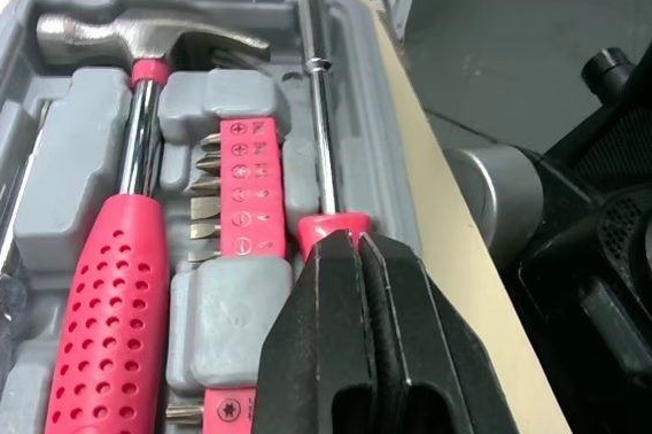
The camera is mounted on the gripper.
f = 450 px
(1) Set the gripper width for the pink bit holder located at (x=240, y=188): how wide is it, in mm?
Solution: 16 mm
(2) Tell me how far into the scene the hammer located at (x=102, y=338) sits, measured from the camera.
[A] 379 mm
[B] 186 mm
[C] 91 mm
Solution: [C]
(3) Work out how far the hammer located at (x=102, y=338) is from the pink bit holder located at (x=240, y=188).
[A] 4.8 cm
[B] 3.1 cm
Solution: [A]
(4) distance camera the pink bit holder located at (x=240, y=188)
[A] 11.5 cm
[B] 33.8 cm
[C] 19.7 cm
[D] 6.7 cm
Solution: [A]
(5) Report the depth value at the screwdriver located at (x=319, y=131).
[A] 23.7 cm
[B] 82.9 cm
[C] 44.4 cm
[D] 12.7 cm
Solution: [D]
